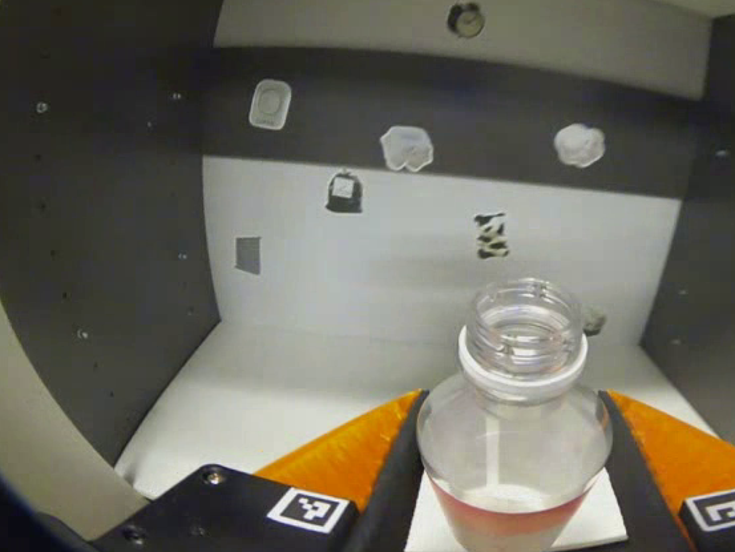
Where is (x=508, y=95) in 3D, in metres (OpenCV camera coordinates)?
(0.112, -0.174, 0.314)

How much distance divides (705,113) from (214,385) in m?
0.546

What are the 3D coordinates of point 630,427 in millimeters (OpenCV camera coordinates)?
(74, 57, 105)

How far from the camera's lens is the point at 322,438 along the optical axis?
12.6cm

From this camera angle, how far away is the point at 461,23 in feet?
0.962

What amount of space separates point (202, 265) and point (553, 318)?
0.402 meters

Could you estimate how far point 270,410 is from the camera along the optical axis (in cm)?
34.8

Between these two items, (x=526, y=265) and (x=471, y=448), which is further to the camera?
(x=526, y=265)

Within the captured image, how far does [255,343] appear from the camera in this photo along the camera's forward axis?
0.444 meters

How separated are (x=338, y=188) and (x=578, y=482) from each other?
33.5cm

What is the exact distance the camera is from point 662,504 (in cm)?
6.7

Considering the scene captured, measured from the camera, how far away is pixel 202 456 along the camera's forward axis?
0.286 m

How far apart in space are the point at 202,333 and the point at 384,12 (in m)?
0.392

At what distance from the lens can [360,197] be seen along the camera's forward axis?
38.3 centimetres

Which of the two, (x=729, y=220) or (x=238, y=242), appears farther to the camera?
(x=238, y=242)

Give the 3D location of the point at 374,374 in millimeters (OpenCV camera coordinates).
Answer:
(2, 107, 403)

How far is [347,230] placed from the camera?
0.401m

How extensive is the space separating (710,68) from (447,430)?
0.423 m

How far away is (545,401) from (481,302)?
34 mm

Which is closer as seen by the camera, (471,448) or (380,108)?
(471,448)

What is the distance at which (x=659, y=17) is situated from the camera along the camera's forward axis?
0.808 ft
